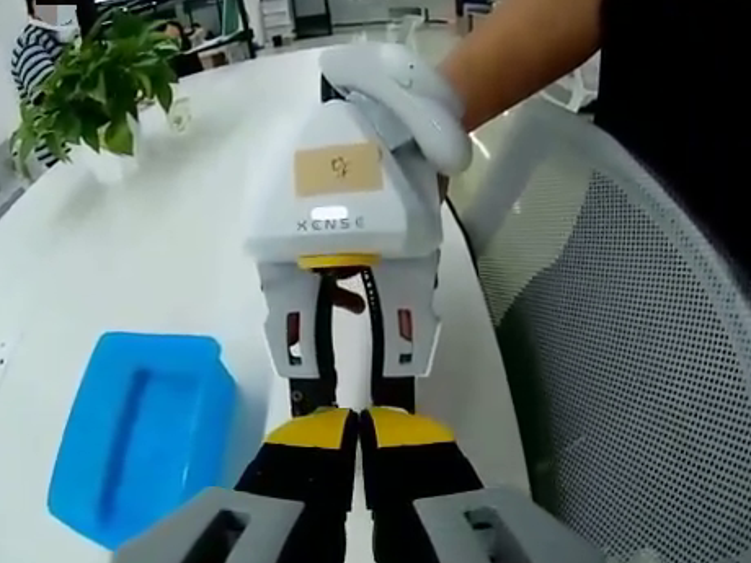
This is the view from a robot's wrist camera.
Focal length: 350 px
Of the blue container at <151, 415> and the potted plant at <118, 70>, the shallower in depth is the blue container.
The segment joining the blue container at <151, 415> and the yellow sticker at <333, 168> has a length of 0.260 m.
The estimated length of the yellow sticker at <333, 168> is 0.025 m.
